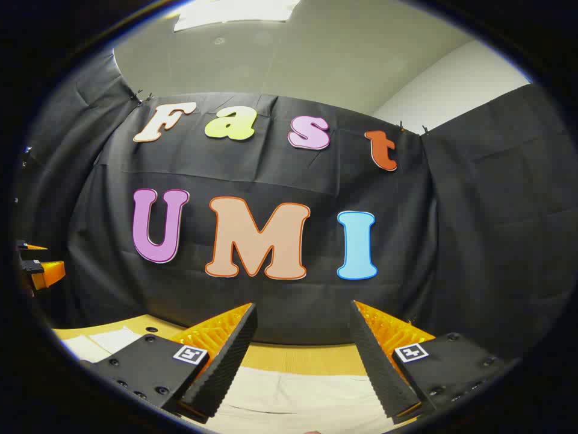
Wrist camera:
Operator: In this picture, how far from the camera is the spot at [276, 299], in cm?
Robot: 56.6 centimeters
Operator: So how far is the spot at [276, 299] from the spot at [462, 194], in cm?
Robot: 100.9 centimeters
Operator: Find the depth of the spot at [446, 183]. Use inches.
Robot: 30.2 inches
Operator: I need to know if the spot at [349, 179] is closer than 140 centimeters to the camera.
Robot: yes
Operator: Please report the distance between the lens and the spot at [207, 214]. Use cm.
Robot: 57.6 centimeters
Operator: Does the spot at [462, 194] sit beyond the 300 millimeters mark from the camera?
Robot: yes
